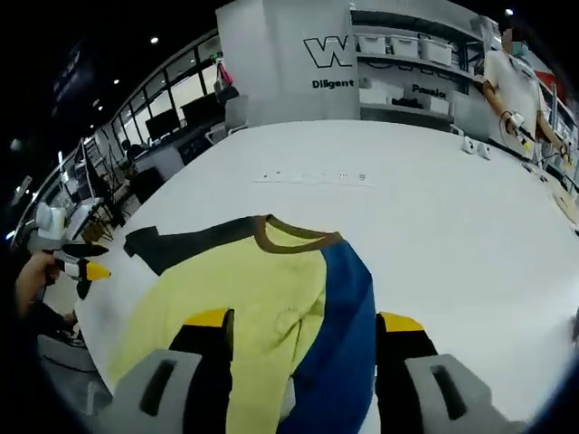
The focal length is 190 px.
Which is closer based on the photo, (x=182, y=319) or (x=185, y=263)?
(x=182, y=319)

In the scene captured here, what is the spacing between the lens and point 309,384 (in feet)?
0.44

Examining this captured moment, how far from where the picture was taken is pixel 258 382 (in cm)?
14.3

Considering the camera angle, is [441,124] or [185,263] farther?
[441,124]

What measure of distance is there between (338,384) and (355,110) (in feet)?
8.67

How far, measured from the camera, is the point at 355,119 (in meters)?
2.15

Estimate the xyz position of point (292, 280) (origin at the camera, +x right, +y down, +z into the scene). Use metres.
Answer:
(-0.010, 0.068, 0.232)

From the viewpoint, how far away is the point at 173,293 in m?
0.23

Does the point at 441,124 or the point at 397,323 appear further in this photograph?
the point at 441,124

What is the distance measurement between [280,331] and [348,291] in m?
0.09

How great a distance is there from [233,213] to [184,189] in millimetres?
286

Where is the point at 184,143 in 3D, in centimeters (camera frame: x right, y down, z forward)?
(-131.7, -94.5, 171.7)

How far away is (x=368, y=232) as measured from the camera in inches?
10.81

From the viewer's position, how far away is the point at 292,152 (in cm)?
55.4

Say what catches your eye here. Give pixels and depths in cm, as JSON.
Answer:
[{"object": "blue sleeve", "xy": [342, 325], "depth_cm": 17.6}, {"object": "brown collar", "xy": [294, 236], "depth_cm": 28.7}]

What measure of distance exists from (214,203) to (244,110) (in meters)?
1.89

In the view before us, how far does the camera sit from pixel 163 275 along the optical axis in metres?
0.26

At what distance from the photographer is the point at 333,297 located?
0.20 m
